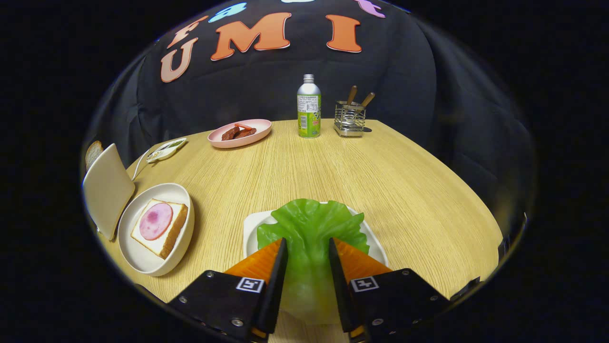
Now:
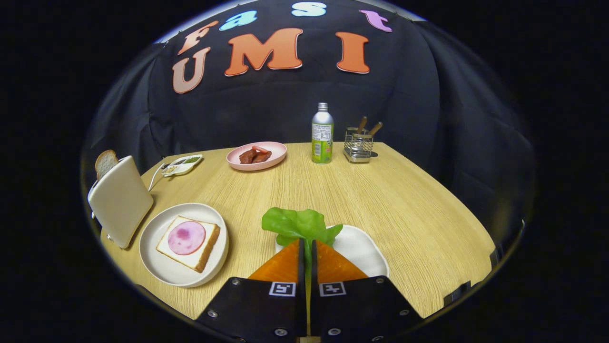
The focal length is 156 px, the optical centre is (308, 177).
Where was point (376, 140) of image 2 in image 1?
[370, 117]
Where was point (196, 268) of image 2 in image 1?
[160, 254]
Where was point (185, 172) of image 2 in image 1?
[168, 156]
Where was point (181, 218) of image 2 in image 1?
[154, 201]
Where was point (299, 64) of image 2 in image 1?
[287, 44]
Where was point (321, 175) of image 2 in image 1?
[307, 149]
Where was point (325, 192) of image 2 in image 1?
[310, 166]
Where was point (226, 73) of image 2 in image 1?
[212, 58]
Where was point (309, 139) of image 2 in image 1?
[296, 115]
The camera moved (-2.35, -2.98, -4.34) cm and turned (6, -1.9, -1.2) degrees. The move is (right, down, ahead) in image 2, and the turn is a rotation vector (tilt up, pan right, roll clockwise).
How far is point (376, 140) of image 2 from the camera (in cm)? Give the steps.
Same point in image 1: (370, 117)
Lens distortion: too large to triangulate
Depth by eye ≈ 70.9 cm
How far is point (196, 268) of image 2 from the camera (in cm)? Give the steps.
Same point in image 1: (160, 254)
Lens distortion: too large to triangulate
Depth by eye ≈ 12.7 cm
